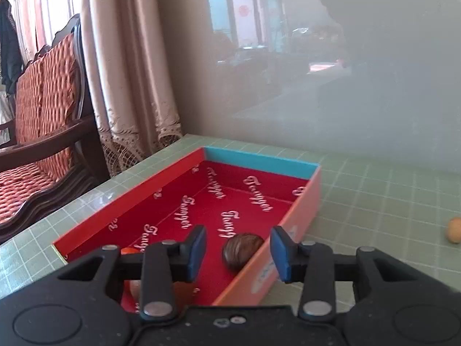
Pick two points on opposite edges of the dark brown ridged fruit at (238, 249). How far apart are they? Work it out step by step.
Physical size ~ 3.9 cm
Edge pixels: (225, 266), (252, 233)
Apparent size = sqrt((252 - 225)**2 + (266 - 233)**2) = 43 px
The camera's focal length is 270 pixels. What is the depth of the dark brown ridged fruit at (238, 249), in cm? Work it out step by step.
Distance from the camera = focal length * physical size / apparent size = 270 * 3.9 / 43 = 24.5 cm
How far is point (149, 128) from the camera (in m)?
0.618
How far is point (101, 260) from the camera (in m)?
0.078
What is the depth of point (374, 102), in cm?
38.8
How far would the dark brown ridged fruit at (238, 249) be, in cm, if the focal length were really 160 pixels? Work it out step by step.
Distance from the camera = focal length * physical size / apparent size = 160 * 3.9 / 43 = 14.5 cm
